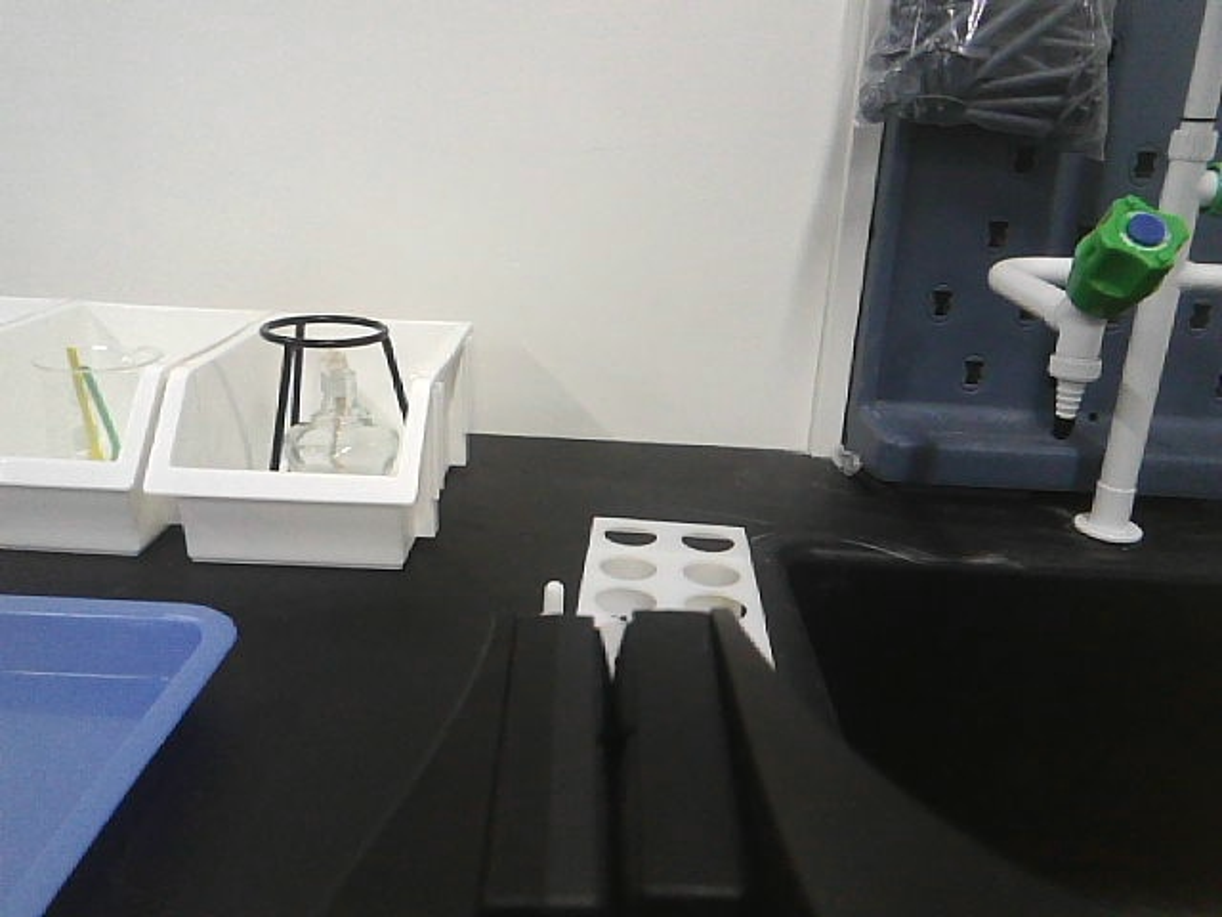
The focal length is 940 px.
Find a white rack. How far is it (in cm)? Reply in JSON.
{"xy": [667, 562], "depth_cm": 38.8}
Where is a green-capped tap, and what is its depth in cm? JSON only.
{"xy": [1129, 249], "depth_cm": 43.1}
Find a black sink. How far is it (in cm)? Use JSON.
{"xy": [993, 725], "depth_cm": 65.8}
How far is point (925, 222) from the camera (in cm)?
74.3
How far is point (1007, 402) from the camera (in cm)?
78.7
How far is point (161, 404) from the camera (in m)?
0.564
